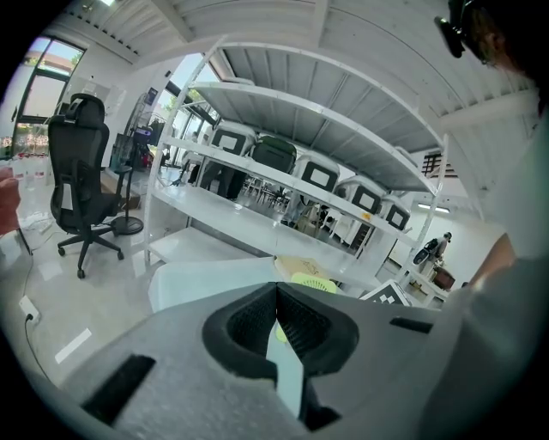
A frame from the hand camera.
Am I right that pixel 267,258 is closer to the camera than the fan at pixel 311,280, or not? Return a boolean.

false

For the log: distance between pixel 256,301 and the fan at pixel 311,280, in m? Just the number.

0.260

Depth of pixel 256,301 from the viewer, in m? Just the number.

0.079

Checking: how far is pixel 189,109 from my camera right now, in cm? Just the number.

329.6

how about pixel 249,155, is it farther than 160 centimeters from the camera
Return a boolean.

false

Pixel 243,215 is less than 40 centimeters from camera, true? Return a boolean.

false

